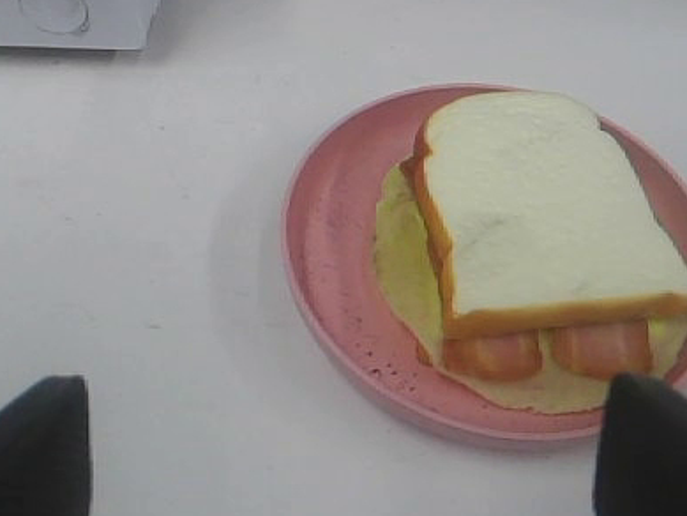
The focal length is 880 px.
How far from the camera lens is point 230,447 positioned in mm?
382

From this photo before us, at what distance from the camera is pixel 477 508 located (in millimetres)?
370

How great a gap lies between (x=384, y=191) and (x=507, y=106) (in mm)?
75

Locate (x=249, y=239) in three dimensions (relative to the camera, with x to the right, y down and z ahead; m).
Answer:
(-0.048, -0.010, 0.450)

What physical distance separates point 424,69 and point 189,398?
0.254m

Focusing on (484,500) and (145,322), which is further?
(145,322)

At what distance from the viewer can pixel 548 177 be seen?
41.1cm

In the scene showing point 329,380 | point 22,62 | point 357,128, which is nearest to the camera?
point 329,380

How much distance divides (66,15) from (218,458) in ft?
0.869

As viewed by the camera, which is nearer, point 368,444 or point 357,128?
point 368,444

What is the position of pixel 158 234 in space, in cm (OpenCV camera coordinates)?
(-9.4, -1.2, 44.9)

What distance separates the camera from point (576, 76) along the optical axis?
21.10 inches

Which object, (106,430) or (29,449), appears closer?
(29,449)

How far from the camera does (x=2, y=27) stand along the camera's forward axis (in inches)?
19.50

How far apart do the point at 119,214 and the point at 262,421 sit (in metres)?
0.140

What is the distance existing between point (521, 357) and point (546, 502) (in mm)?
60

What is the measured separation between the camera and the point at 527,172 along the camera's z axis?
411mm

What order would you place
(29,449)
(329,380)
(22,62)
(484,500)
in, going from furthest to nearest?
(22,62) > (329,380) > (484,500) > (29,449)

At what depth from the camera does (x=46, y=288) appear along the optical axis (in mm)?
427

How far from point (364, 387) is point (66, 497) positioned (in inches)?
11.05

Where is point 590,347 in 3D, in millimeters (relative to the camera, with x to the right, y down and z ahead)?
(107, 39, 386)

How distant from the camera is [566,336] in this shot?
0.386m

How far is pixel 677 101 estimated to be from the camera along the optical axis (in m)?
0.527
